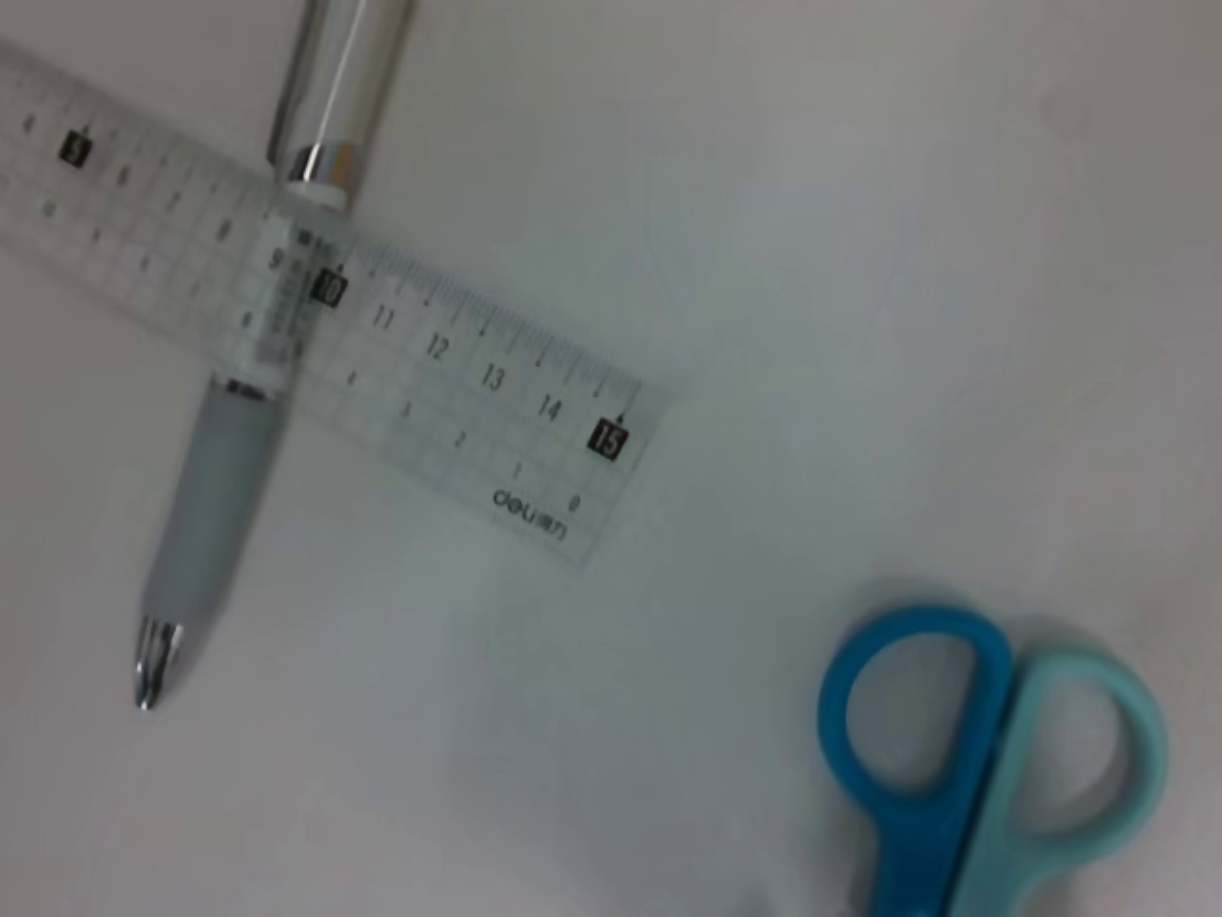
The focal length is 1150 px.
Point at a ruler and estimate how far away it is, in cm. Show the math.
Position in the image: (380, 363)
Opposite edges: (248, 386), (340, 217)
Apparent size = sqrt((340 - 248)^2 + (386 - 217)^2) = 192 px
Physical size ≈ 3.1 cm
Depth = focal length * physical size / apparent size = 1150 * 3.1 / 192 = 18.6 cm
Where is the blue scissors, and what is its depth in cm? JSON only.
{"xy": [974, 747], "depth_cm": 17.6}
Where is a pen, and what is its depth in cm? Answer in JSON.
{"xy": [237, 459], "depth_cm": 18.5}
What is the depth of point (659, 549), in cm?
18.5
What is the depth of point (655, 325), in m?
0.18
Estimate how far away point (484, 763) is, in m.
0.19
